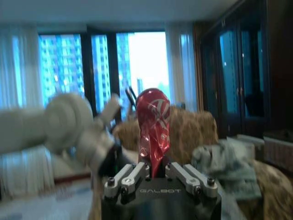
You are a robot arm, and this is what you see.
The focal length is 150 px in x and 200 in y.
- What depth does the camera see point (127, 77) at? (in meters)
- 3.38 m
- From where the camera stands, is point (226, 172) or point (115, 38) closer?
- point (226, 172)
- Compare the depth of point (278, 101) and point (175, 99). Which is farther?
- point (175, 99)
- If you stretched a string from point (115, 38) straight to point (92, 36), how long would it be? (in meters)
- 0.49 m
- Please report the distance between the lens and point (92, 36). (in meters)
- 3.21 m
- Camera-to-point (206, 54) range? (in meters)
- 3.14 m
